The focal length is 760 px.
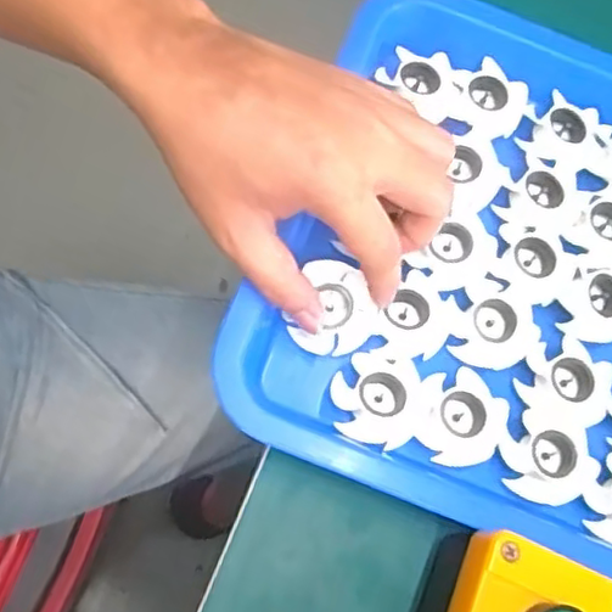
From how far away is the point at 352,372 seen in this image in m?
0.364

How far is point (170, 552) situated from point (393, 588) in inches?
33.25

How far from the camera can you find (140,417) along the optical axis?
53.4 centimetres

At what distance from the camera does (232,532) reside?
337 mm

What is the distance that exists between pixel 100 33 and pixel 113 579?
0.957 metres

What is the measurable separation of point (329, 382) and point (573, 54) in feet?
0.724

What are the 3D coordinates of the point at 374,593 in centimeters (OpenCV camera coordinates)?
(3.1, 13.0, 34.1)

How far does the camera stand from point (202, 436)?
567mm

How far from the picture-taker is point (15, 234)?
2.187 feet

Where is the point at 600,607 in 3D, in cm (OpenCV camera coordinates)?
(11.7, 12.0, 30.3)

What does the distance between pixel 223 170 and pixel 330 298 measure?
93 millimetres

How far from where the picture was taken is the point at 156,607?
1069 mm

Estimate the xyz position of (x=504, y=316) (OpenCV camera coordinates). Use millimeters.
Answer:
(98, 6, 381)

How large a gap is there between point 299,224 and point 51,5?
14.0cm

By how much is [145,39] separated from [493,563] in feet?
0.803

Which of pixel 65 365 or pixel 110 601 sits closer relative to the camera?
pixel 65 365

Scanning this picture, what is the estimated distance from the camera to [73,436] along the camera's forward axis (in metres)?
0.515

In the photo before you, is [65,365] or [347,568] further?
[65,365]

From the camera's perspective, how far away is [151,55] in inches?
11.52

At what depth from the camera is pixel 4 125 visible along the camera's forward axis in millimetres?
628

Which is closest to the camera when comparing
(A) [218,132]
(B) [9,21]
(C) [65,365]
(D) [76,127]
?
(A) [218,132]

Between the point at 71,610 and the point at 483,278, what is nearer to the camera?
the point at 483,278

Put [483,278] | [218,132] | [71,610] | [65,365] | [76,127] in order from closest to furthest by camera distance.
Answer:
[218,132], [483,278], [65,365], [76,127], [71,610]
